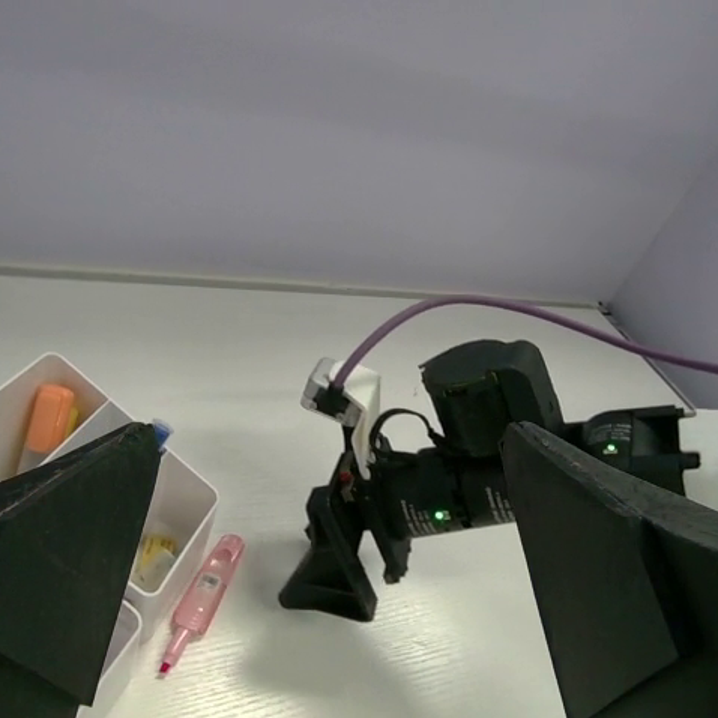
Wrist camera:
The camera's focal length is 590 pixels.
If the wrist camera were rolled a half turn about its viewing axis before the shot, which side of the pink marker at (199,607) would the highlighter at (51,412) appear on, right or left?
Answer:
Right.
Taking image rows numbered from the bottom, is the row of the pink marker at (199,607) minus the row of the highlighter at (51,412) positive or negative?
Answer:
Negative.
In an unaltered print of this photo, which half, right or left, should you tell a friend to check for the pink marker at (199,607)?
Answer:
Left.
